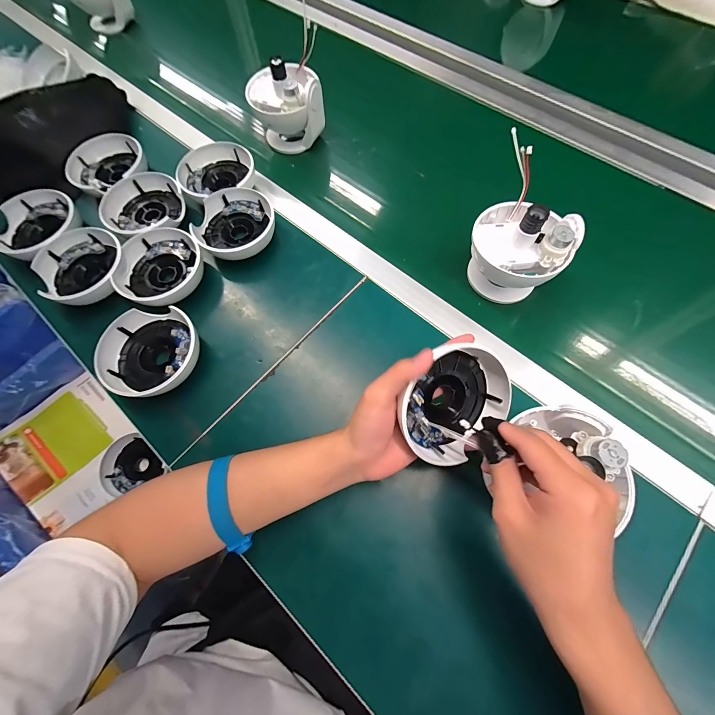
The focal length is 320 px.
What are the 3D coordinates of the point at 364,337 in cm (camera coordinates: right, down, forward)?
(1.0, -2.6, 42.3)

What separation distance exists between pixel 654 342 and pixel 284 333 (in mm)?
822

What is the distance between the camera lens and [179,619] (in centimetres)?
44.3

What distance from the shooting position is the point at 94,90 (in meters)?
0.576

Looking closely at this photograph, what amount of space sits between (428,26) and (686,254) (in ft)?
3.569

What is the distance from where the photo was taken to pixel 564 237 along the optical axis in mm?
359

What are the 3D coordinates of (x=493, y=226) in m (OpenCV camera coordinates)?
(0.175, -0.168, 0.409)

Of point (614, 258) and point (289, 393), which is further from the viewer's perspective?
point (614, 258)

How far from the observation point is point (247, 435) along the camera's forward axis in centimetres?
38.5

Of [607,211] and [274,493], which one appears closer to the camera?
[274,493]

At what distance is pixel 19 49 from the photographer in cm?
71.0

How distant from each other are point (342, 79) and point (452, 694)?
40.07 inches

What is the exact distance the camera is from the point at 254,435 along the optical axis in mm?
385

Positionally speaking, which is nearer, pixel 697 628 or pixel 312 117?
pixel 697 628

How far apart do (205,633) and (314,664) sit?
15.1 centimetres

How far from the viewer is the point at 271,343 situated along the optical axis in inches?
16.62

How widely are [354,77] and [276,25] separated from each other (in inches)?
21.54

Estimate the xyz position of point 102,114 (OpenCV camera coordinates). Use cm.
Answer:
(-48.3, -46.0, 60.1)

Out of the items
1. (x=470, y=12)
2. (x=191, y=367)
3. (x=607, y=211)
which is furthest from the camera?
(x=470, y=12)

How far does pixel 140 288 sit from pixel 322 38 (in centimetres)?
62.8

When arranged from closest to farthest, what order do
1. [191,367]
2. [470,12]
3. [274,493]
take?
[274,493] → [191,367] → [470,12]

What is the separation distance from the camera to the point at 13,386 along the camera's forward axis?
56.5 centimetres

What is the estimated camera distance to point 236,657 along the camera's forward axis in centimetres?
37.3
